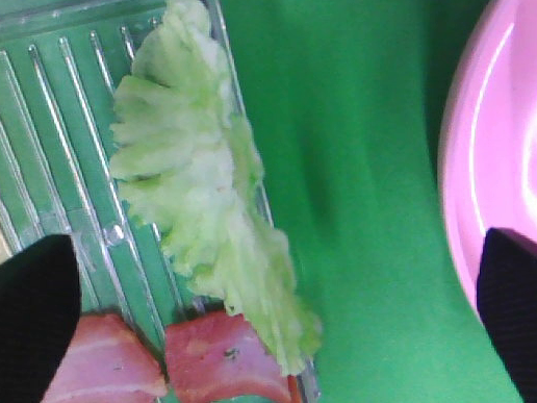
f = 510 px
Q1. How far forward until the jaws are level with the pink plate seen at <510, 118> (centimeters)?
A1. Approximately 6.9 cm.

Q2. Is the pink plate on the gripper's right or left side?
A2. Right.

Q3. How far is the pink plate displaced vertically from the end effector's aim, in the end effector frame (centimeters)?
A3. Up: 1.3 cm.

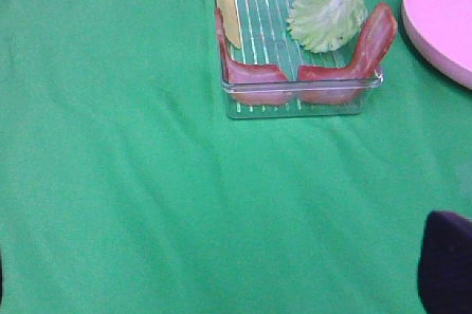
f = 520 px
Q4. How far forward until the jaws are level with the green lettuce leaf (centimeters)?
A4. Approximately 40.1 cm.

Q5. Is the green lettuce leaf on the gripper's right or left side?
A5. Right.

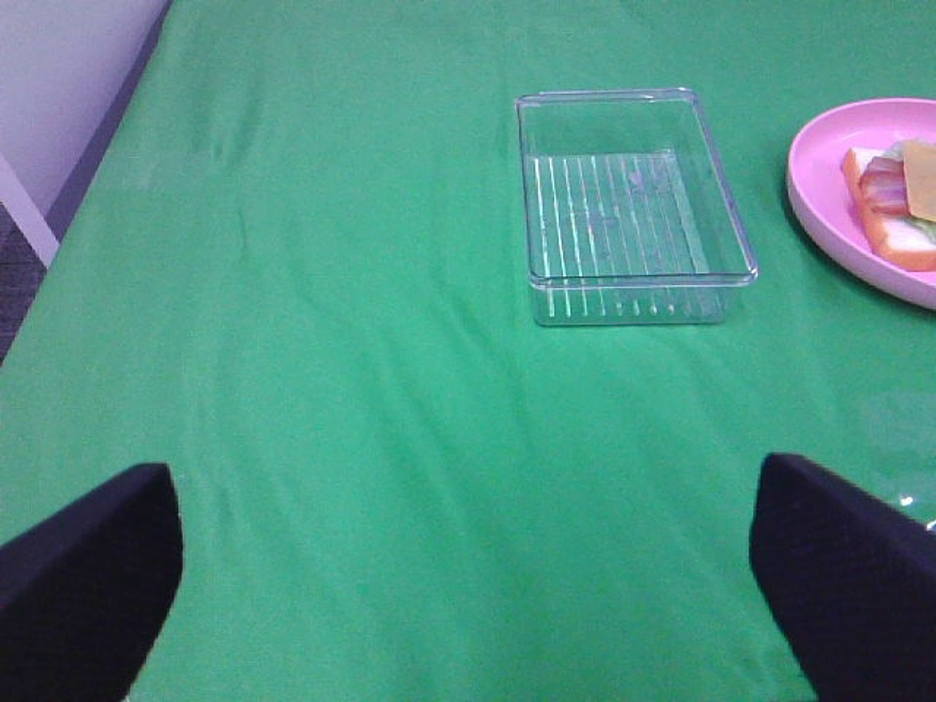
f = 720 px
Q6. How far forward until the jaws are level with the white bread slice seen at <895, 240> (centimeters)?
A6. Approximately 34.9 cm.

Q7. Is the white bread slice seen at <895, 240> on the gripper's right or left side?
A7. Right.

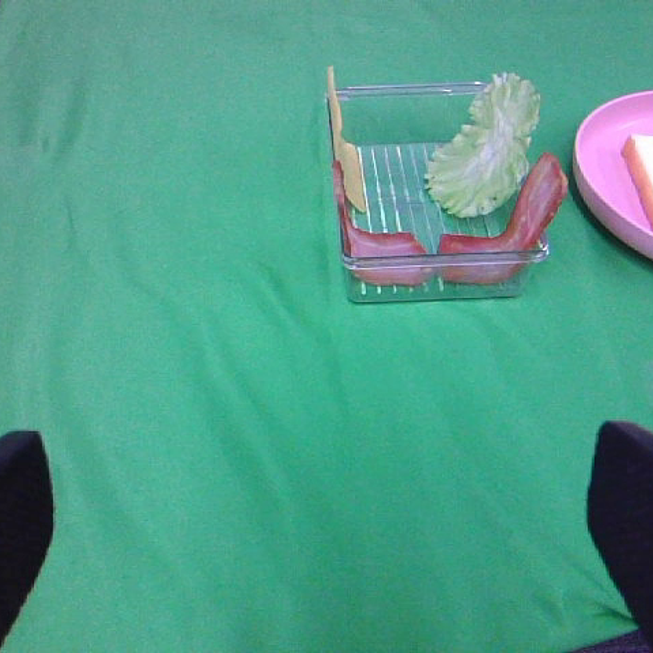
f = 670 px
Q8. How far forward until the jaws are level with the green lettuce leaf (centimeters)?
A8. Approximately 39.5 cm.

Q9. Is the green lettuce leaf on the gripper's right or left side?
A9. Right.

